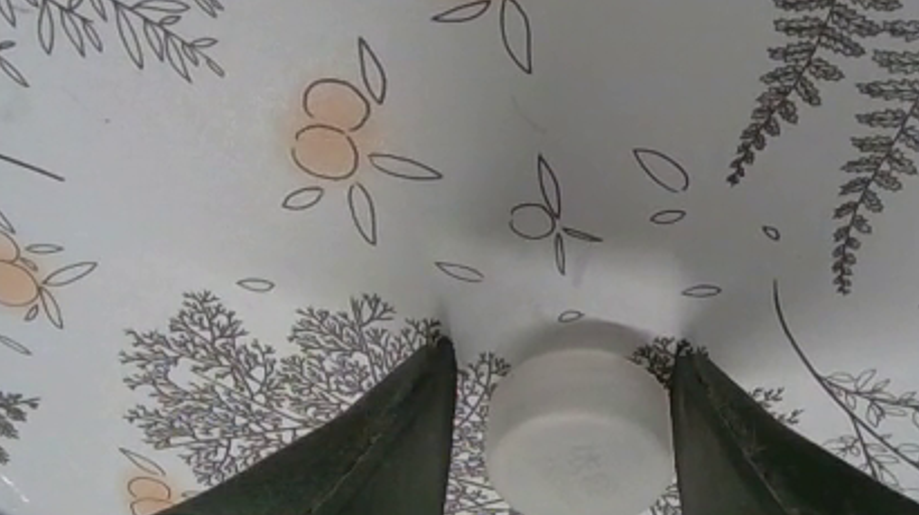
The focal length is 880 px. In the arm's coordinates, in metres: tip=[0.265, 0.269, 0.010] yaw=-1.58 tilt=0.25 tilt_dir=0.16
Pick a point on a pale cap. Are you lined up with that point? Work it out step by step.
Pale cap: at (572, 446)
Spot straight below the gripper: (561, 367)
Offset right in the image ~ 0.002 m
Offset up in the image ~ -0.008 m
Image right, in the arm's axes = (cos(yaw), sin(yaw)) = (cos(-1.58), sin(-1.58)) = (-0.009, -1.000)
Image up, in the arm's axes = (-sin(yaw), cos(yaw)) = (1.000, -0.009)
Move = offset right * image right + offset up * image up = 0.002 * (-0.009, -1.000) + (-0.008) * (1.000, -0.009) = (-0.008, -0.002) m
Target = tip + move = (0.265, 0.269) + (-0.008, -0.002) = (0.257, 0.267) m
Length of the move = sqrt((-0.008)**2 + (-0.002)**2) = 0.008 m
Lined up (within 0.02 m)? 0.008 < 0.02, so yes
